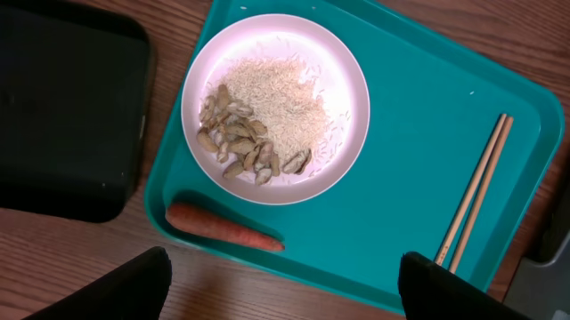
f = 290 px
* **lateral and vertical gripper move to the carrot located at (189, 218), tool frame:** Left 95 mm, then down 105 mm
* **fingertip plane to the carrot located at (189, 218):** 160 mm
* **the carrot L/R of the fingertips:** Left
